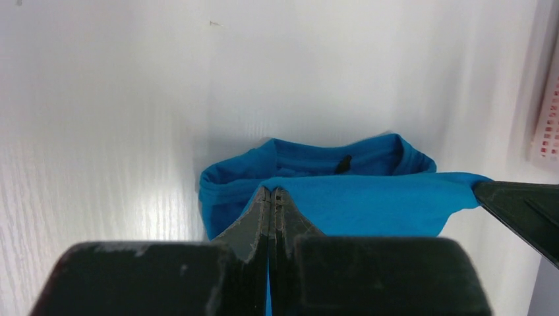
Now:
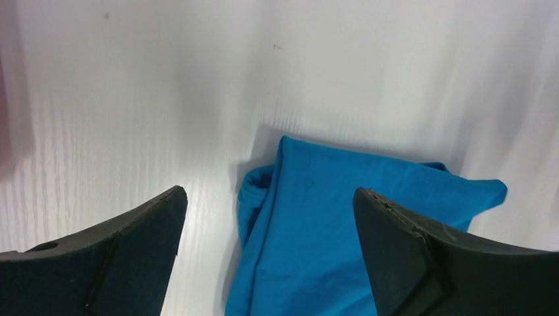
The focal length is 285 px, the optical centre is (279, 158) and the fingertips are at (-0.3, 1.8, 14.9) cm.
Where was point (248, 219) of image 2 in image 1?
[212, 217]
